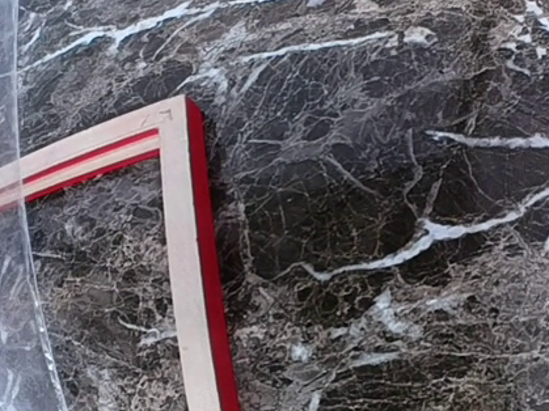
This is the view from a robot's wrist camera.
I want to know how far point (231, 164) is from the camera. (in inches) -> 8.9
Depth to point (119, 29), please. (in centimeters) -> 27.6
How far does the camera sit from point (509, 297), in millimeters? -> 171
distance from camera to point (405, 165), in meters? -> 0.199
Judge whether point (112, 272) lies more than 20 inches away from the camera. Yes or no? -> no
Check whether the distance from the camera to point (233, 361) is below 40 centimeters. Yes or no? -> yes
